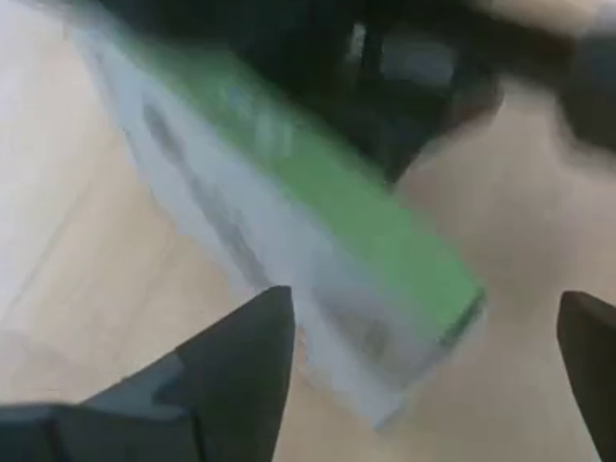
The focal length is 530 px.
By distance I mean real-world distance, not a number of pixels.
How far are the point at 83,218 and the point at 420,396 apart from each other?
0.445 ft

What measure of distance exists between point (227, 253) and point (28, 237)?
3.30 inches

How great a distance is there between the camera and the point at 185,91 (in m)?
0.114

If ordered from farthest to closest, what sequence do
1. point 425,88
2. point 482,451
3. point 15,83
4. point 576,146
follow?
point 15,83 → point 482,451 → point 425,88 → point 576,146

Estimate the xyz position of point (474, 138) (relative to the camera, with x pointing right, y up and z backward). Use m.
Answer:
(0.062, 0.035, -0.192)

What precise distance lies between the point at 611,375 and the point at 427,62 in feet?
0.254

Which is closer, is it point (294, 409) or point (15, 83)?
point (294, 409)

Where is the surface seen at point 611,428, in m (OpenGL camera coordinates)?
(0.048, -0.032, -0.077)

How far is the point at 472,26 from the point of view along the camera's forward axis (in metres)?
0.107

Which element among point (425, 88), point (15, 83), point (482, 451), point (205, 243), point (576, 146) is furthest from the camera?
point (15, 83)

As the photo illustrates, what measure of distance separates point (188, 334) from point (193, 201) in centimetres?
4.8

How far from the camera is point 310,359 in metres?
0.166

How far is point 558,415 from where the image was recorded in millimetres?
154

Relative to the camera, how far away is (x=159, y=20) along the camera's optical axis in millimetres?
77

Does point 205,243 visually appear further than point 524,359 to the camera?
Yes

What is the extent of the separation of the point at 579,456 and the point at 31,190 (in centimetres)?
21.1

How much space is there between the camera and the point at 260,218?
0.121m

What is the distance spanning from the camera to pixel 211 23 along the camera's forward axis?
7.8cm

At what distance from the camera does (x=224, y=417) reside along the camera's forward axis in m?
0.070

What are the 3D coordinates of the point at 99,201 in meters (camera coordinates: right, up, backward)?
(-0.075, 0.011, -0.206)

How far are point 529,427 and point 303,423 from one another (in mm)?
70

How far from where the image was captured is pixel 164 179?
0.170 meters

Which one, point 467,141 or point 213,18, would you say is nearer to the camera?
point 213,18
